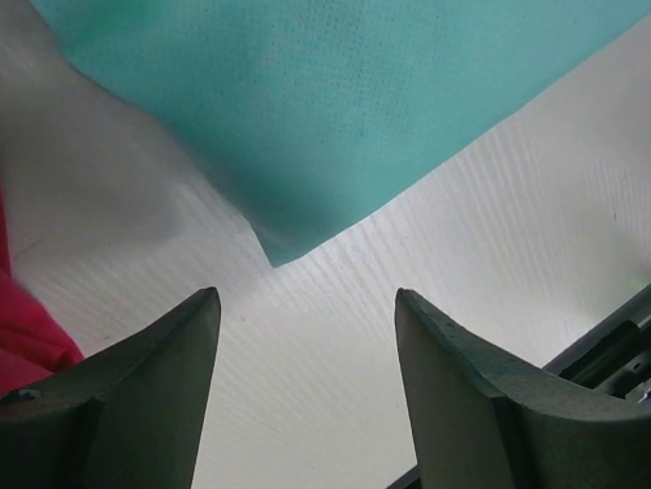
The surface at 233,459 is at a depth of 238 mm.
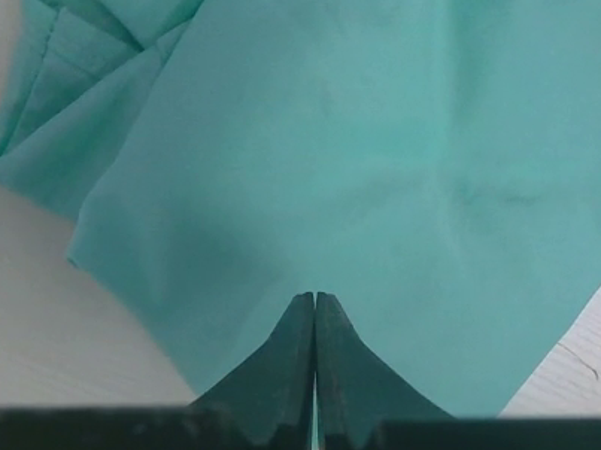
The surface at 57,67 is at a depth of 186 mm.
